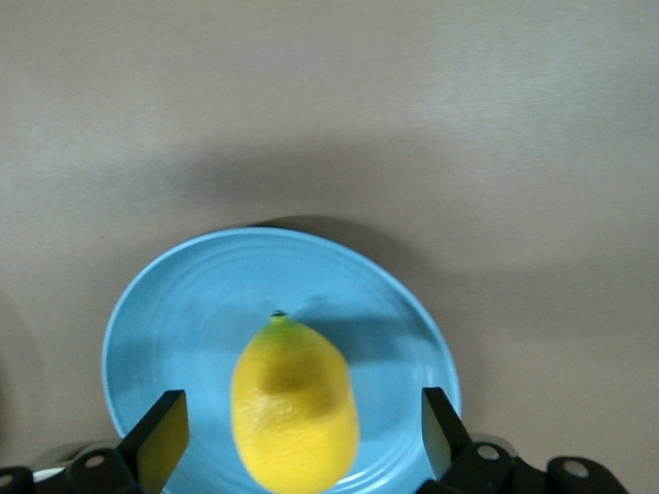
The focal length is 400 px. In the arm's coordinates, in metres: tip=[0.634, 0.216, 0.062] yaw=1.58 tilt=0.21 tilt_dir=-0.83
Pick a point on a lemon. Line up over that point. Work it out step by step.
Lemon: at (293, 411)
Going straight down, the gripper lands at: (314, 369)
Error right in the image ≈ -0.006 m
Error up in the image ≈ -0.012 m
Image right, in the arm's axes = (cos(yaw), sin(yaw)) = (cos(1.58), sin(1.58)) = (-0.009, 1.000)
Image up, in the arm's axes = (-sin(yaw), cos(yaw)) = (-1.000, -0.009)
Move = error right · image right + error up · image up = -0.006 · (-0.009, 1.000) + (-0.012) · (-1.000, -0.009) = (0.012, -0.006) m
Goal = tip + move = (0.634, 0.216) + (0.012, -0.006) = (0.646, 0.210) m
Length of the move = √(0.012² + (-0.006)²) = 0.013 m
Lined up before the move (within 0.02 m)? 0.013 < 0.02, so yes
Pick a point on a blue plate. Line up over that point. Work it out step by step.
Blue plate: at (183, 321)
Going straight down, the gripper lands at: (314, 369)
Error right in the image ≈ -0.084 m
Error up in the image ≈ 0.001 m
Image right, in the arm's axes = (cos(yaw), sin(yaw)) = (cos(1.58), sin(1.58)) = (-0.009, 1.000)
Image up, in the arm's axes = (-sin(yaw), cos(yaw)) = (-1.000, -0.009)
Move = error right · image right + error up · image up = -0.084 · (-0.009, 1.000) + 0.001 · (-1.000, -0.009) = (0.000, -0.084) m
Goal = tip + move = (0.634, 0.216) + (0.000, -0.084) = (0.634, 0.132) m
Length of the move = √(0.000² + (-0.084)²) = 0.084 m
Lined up before the move (within 0.02 m)? 0.084 ≥ 0.02, so no
